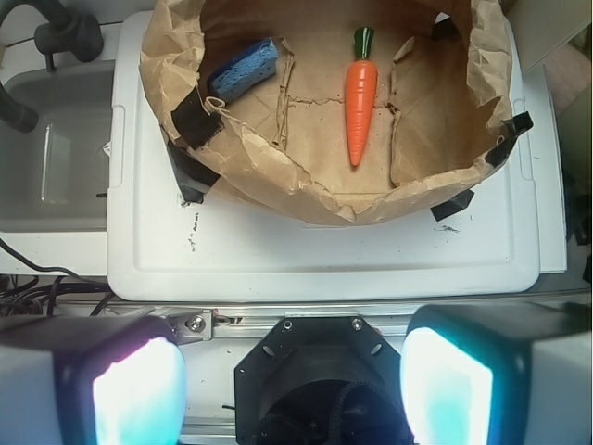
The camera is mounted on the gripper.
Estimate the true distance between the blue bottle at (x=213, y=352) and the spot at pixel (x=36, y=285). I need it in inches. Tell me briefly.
There isn't a blue bottle in this view.
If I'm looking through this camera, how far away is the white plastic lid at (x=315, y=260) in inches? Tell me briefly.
Roughly 11.0 inches from the viewpoint.
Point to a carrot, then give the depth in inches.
(x=359, y=101), 10.5 inches
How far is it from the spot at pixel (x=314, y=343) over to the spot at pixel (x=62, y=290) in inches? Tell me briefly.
About 9.9 inches, straight-line.
